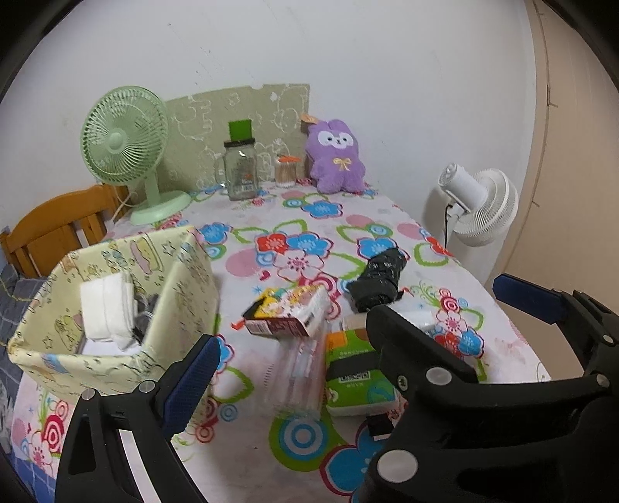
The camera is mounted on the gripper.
Question: What distance is the point at (195,130) from the camera at?
A) 29cm B) 50cm C) 151cm D) 87cm
Answer: B) 50cm

Question: What distance is the point at (452,327) from the camera at?
A) 23cm B) 16cm
Answer: A) 23cm

Question: What distance is the point at (475,222) from the camera at?
A) 19cm B) 60cm C) 34cm
Answer: B) 60cm

Question: What distance is the point at (317,321) from the camera at?
A) 40cm B) 20cm C) 5cm D) 10cm
Answer: B) 20cm

Question: What distance is the point at (293,407) from the camera at?
A) 16cm B) 33cm C) 67cm
Answer: A) 16cm

Question: What distance is the point at (225,138) from the camera at?
A) 54cm B) 11cm C) 25cm D) 5cm
Answer: A) 54cm

